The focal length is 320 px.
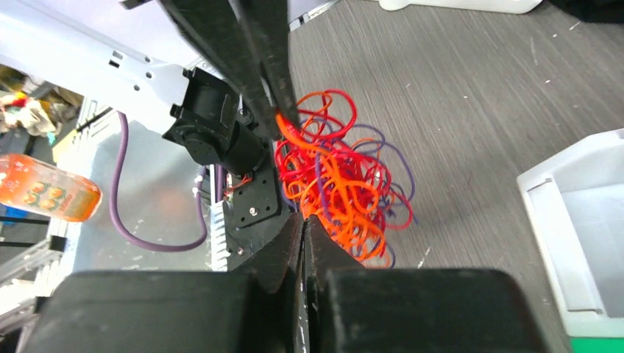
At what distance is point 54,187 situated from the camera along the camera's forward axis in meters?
0.544

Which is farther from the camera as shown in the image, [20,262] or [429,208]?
[20,262]

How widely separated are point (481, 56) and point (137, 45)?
0.594 metres

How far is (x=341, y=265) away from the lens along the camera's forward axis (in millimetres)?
84

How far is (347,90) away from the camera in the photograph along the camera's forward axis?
431mm

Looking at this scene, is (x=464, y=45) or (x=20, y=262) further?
(x=20, y=262)

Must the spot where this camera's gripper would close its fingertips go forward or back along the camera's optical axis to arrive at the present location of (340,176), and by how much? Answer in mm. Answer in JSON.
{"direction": "forward", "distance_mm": 25}

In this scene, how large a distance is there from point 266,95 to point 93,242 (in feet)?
1.964

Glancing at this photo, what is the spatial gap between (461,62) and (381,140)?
0.127 metres

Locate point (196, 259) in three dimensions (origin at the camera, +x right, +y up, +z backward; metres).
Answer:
(-0.156, -0.111, -0.441)

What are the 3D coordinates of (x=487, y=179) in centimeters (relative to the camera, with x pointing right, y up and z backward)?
(17.1, 0.1, -30.2)

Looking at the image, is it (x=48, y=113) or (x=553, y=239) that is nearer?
(x=553, y=239)

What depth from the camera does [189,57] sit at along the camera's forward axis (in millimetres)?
653

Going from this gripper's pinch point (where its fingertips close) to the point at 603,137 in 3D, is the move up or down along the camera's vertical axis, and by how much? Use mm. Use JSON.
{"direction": "up", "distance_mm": 46}

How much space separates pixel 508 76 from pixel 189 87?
0.335 metres

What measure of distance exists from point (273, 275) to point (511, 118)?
1.076ft

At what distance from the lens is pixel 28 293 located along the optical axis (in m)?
0.619

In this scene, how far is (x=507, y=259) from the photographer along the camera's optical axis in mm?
270

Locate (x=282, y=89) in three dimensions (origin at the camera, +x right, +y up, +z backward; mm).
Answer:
(-11, 41, -143)

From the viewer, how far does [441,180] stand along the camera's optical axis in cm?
32.3

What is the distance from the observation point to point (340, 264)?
85 millimetres

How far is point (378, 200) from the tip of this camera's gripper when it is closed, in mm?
60

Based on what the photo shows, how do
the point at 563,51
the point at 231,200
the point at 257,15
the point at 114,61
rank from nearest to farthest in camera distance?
the point at 257,15, the point at 114,61, the point at 563,51, the point at 231,200

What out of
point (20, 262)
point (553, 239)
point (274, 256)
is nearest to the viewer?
point (274, 256)

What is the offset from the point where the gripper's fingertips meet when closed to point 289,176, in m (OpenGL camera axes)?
(-0.008, 0.020, -0.044)

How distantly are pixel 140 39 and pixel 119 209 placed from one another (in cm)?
32.5

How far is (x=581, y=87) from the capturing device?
0.961 feet
